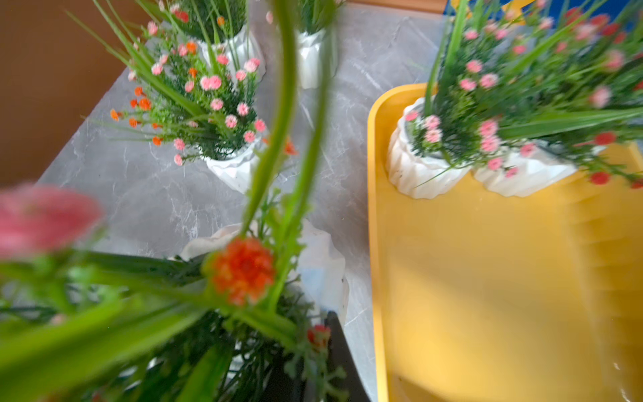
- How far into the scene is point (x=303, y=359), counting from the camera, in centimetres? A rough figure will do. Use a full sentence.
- The depth of point (x=303, y=359) is 7 cm.
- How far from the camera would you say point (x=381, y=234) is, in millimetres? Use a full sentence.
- In this image, the depth of point (x=381, y=234) is roughly 291 mm.
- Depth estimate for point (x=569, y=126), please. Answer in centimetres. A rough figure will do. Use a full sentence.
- Looking through the camera, point (x=569, y=126) is about 16 cm away.
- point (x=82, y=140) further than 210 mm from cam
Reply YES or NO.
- YES
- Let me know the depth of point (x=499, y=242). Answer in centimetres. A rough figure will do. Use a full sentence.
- Point (x=499, y=242) lies at roughly 27 cm from the camera.
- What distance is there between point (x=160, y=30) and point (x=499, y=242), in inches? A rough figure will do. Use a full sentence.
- The straight-line distance between point (x=160, y=30) and point (x=499, y=242) is 17 in.
